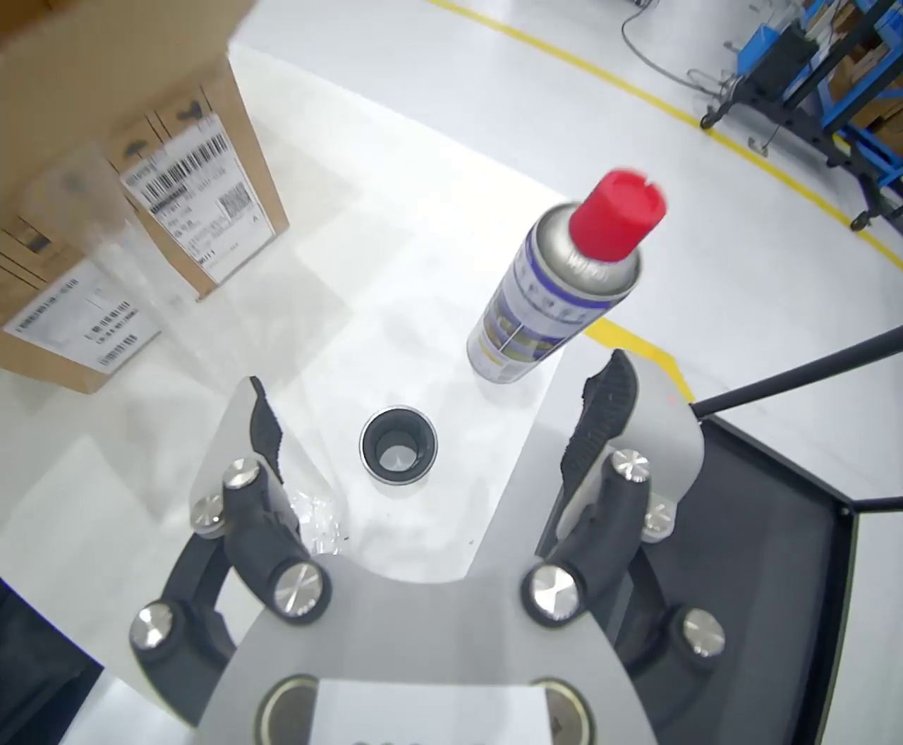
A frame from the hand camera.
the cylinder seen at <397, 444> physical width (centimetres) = 5
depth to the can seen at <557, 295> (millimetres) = 171
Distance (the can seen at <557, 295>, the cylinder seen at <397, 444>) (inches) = 7
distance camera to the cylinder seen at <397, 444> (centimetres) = 28
